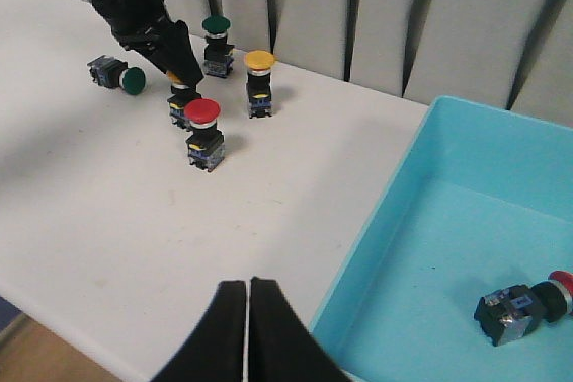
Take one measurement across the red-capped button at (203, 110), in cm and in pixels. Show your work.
True size: about 3.8 cm
Endpoints: (184, 110), (220, 110)
Size in the image = 220 - 184 = 36 px
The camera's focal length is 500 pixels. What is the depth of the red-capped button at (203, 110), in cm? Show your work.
Depth = focal length * true size / size in the image = 500 * 3.8 / 36 = 52.8 cm
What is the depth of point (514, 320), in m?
0.396
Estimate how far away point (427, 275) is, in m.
0.466
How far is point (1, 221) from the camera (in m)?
0.533
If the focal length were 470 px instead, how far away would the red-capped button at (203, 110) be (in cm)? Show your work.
Depth = focal length * true size / size in the image = 470 * 3.8 / 36 = 49.6 cm
